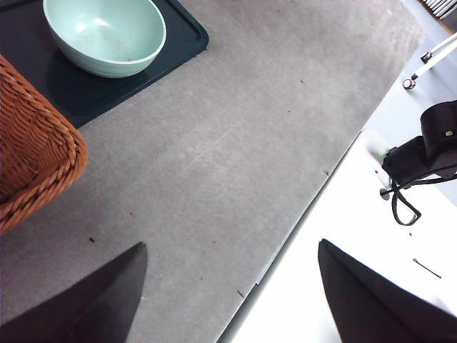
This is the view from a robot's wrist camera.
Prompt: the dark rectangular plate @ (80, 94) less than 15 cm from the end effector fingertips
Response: No

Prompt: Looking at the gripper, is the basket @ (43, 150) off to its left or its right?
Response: left

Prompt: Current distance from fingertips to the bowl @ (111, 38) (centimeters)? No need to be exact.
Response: 37

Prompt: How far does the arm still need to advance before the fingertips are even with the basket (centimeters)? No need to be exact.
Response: 17

